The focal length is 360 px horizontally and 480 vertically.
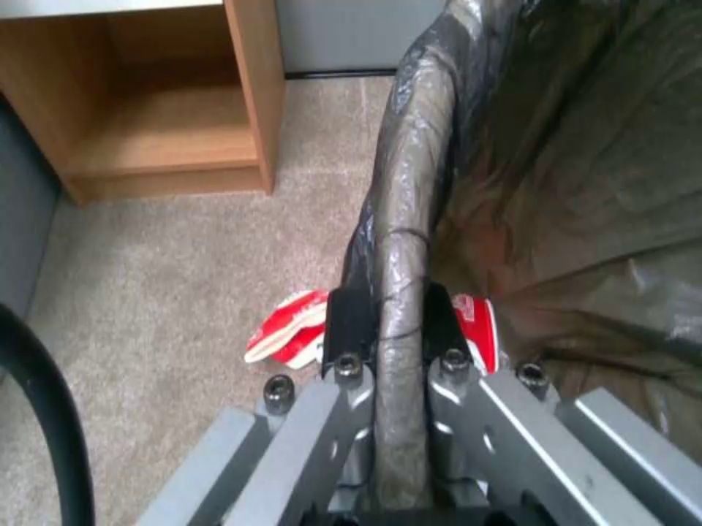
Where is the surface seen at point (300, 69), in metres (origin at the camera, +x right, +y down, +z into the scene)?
(-0.124, -0.379, 0.903)

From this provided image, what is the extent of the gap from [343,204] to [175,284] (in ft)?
1.070

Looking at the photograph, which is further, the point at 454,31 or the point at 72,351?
the point at 72,351

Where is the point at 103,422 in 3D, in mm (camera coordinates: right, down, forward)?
(-362, 171, 522)

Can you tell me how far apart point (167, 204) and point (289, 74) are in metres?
0.397

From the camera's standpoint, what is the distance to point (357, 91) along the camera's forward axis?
0.877m

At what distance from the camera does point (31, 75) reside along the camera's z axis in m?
0.617

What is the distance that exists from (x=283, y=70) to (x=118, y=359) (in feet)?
1.959

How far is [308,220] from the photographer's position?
69.0 cm

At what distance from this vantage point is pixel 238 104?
0.762m

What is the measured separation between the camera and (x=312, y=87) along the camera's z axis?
88.9 centimetres

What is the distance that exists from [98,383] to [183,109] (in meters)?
0.440

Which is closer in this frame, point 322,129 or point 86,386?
point 86,386

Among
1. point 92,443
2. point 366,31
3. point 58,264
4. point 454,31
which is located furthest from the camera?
point 366,31

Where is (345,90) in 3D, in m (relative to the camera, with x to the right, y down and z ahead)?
(-0.010, -0.327, 0.877)

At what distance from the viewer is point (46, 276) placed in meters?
0.648

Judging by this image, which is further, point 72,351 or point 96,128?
point 96,128

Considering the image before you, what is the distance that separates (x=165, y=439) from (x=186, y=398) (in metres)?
0.049

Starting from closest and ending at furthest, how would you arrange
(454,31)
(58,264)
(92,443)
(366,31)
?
(454,31) → (92,443) → (58,264) → (366,31)

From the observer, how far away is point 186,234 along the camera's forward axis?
2.235ft

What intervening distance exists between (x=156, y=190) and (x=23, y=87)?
9.08 inches

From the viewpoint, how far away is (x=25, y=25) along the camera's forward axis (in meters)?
0.608

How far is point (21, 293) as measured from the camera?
600mm
